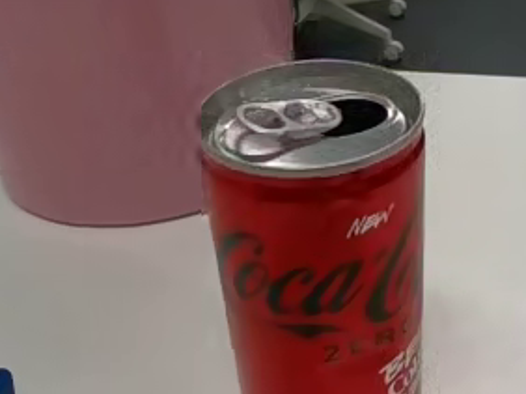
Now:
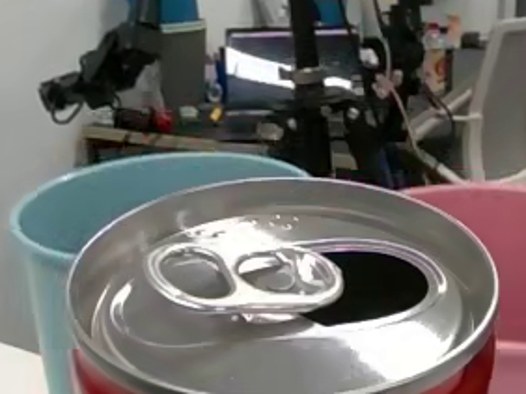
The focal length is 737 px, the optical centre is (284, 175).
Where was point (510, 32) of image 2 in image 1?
out of view
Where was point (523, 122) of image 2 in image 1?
out of view
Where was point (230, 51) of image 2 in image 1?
out of view
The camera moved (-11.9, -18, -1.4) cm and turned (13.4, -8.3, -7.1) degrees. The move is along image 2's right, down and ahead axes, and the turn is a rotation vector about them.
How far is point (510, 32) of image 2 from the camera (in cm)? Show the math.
Same point in image 1: out of view, so can't triangulate
Estimated depth ≈ 209.0 cm
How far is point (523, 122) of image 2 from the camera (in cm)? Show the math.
Same point in image 1: out of view, so can't triangulate
Estimated depth ≈ 244.9 cm
